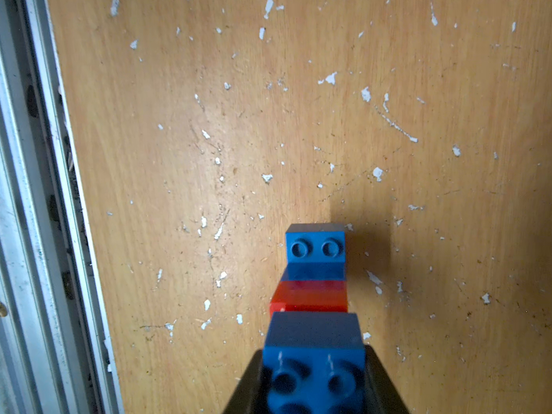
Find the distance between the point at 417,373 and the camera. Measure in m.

About 0.20 m.

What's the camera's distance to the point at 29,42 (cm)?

About 24 cm.

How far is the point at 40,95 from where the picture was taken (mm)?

About 247 mm.

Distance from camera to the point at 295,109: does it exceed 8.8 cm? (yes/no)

Yes.

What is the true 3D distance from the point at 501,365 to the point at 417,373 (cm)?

About 6 cm.

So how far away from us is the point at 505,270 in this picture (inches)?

About 7 in.

